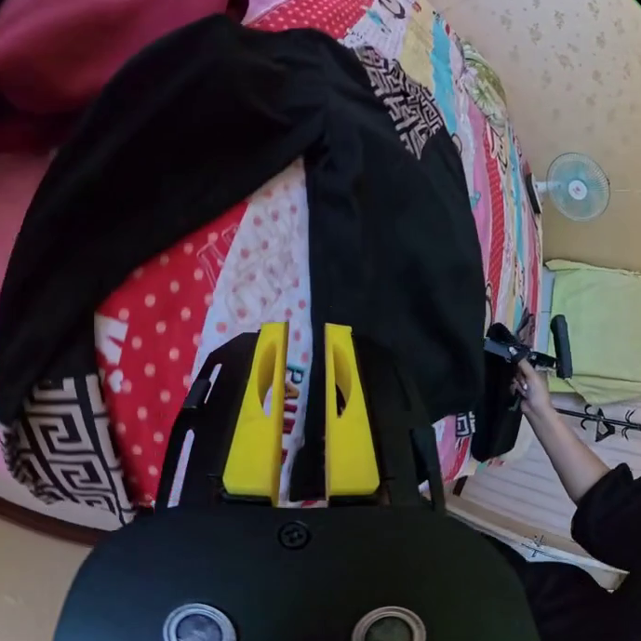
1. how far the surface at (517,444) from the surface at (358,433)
Approximately 906 mm.
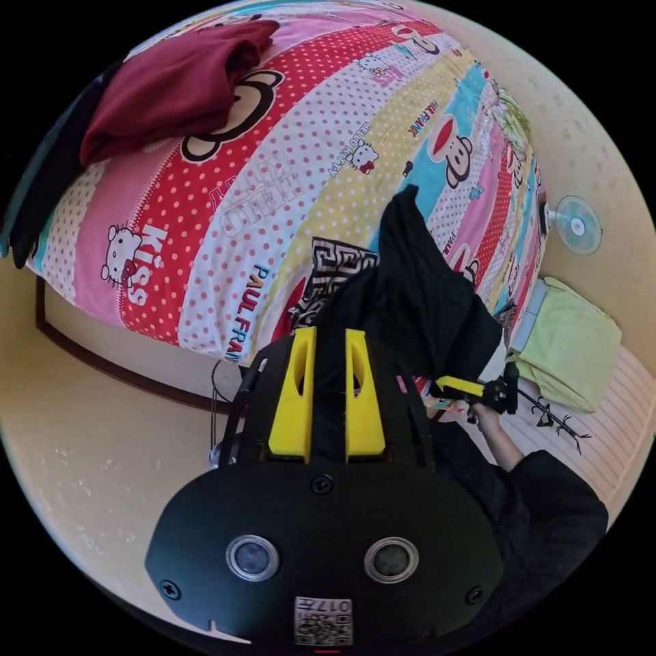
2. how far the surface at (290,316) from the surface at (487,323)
Approximately 594 mm.
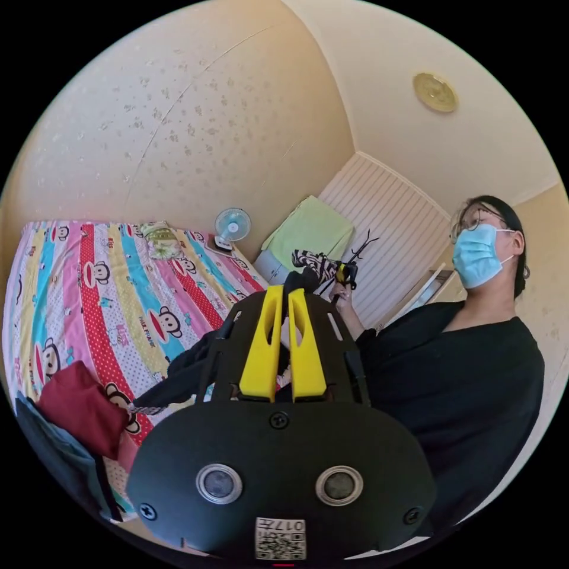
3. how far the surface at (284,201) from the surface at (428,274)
Approximately 2302 mm.
